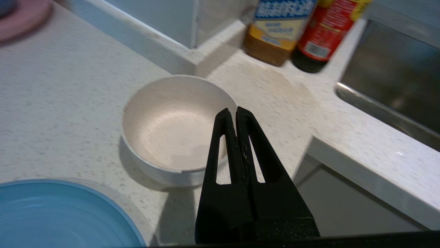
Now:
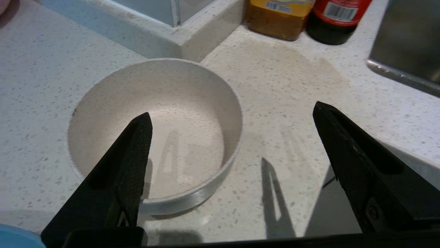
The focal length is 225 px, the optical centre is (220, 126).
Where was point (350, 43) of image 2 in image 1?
[323, 73]
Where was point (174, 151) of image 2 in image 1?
[186, 144]
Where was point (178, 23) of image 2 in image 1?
[194, 47]
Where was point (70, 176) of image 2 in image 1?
[107, 156]
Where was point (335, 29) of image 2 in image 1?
[312, 61]
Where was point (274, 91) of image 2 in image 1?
[263, 105]
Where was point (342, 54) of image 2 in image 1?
[316, 81]
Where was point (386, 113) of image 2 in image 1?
[343, 129]
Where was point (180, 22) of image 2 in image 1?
[195, 46]
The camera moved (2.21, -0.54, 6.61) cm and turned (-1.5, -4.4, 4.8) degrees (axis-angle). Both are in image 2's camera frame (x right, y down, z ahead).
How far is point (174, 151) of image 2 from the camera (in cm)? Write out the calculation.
In image 1: (186, 144)
Lens distortion: small
With the camera's turn undone = (186, 144) rotated by (1.5, 4.4, -4.8) degrees = (205, 140)
Disparity in x = 205 - 174 = 31 px
Pixels from centre = 205 - 220 = -15 px
Depth = (focal length * move right - pixels from centre * move ahead) / disparity = (225 * 2.21 - (-15) * 6.61) / 31 = (497.25 - (-99.15)) / 31 = 596.4 / 31 = 19.2 cm
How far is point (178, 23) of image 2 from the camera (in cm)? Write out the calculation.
In image 1: (194, 47)
Lens distortion: small
With the camera's turn undone = (194, 47) rotated by (1.5, 4.4, -4.8) degrees = (204, 43)
Disparity in x = 204 - 178 = 26 px
Pixels from centre = 204 - 220 = -16 px
Depth = (focal length * move right - pixels from centre * move ahead) / disparity = (225 * 2.21 - (-16) * 6.61) / 26 = (497.25 - (-105.76)) / 26 = 603.01 / 26 = 23.2 cm
